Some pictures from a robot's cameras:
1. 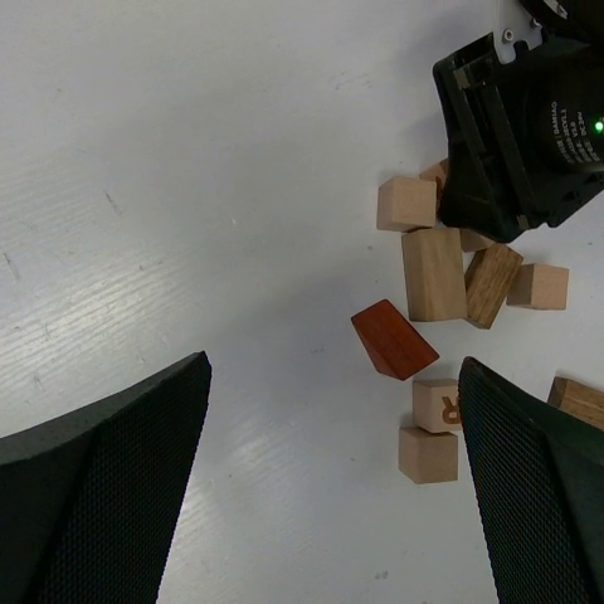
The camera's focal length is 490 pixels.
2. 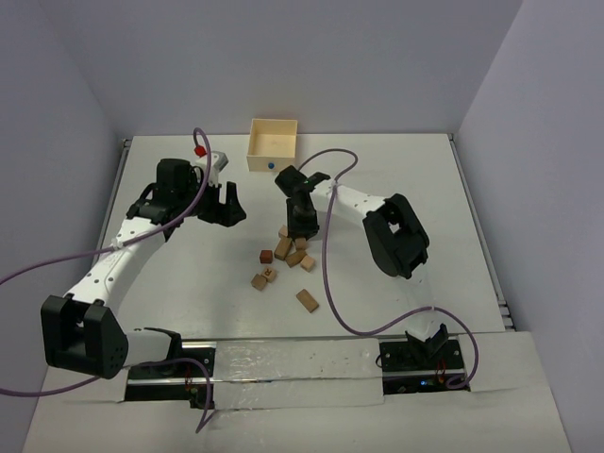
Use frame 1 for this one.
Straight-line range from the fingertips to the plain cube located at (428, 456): 19 cm.
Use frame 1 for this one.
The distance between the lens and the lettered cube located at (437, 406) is 32 cm.
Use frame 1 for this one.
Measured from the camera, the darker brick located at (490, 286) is 34 cm away.
